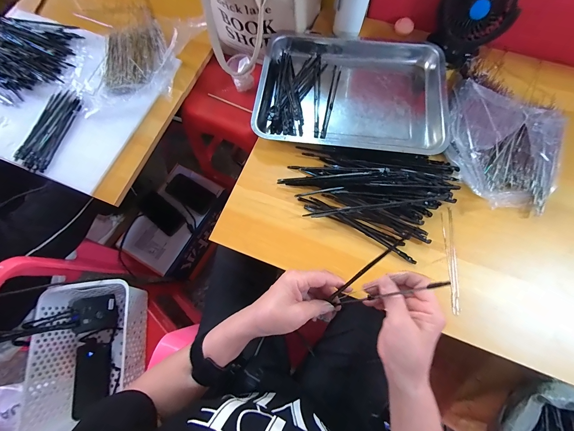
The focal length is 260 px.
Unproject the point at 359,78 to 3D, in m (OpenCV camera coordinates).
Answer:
(0.147, -0.277, 0.526)

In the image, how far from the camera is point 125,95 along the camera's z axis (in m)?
0.574

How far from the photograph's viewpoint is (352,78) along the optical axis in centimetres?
52.9

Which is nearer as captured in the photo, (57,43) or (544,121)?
(544,121)

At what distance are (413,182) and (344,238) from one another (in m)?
0.146

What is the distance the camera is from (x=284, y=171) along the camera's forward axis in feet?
1.567

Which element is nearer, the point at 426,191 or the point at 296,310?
the point at 296,310

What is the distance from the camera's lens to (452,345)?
1.908 ft

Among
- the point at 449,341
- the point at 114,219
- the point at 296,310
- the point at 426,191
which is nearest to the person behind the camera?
the point at 296,310

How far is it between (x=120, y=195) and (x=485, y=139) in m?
0.696

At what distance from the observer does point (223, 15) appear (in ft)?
1.792

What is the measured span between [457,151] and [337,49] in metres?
0.334

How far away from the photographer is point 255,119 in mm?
472

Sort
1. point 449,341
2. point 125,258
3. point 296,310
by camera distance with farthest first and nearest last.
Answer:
1. point 125,258
2. point 449,341
3. point 296,310

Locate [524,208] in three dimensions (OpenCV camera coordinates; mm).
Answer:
(401, -11, 437)

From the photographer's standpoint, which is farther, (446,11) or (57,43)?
(57,43)

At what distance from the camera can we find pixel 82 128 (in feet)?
1.860

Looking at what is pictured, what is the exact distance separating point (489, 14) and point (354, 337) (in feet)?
1.973

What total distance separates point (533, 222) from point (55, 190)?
3.201 feet

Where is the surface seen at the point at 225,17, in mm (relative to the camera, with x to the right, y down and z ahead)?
(-131, -420, 548)

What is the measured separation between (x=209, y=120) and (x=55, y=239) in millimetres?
441

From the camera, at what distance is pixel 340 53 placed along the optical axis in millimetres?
563

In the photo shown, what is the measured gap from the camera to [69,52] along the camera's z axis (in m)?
0.637
